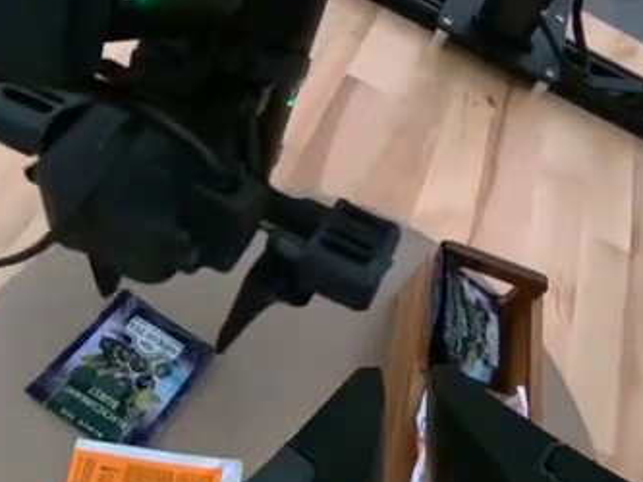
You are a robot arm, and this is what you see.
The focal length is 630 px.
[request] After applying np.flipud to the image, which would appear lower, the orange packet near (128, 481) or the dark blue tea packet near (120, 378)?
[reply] The dark blue tea packet.
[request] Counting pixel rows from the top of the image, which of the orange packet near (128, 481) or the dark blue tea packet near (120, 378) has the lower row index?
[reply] The dark blue tea packet.
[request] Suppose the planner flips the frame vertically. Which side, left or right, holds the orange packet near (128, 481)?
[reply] Left.
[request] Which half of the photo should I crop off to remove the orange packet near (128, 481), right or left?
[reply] Left.
